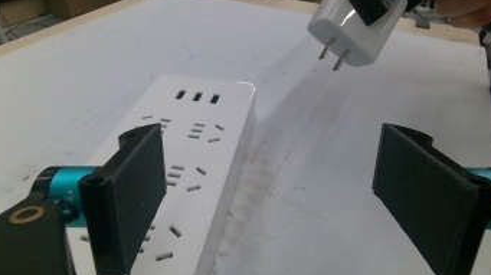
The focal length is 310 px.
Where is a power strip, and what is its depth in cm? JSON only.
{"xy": [202, 108], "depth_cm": 23.3}
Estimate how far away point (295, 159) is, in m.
0.23
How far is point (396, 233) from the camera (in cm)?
18.7
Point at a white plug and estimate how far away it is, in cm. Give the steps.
Position in the image: (353, 39)
Edge pixels: (323, 2), (386, 40)
Span in the image = √((386 - 323)² + (40 - 2)²) = 74 px
Real span ≈ 4.6 cm
Distance = focal length · real span / span in the image = 310 · 4.6 / 74 = 19.3 cm
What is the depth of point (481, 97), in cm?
30.5
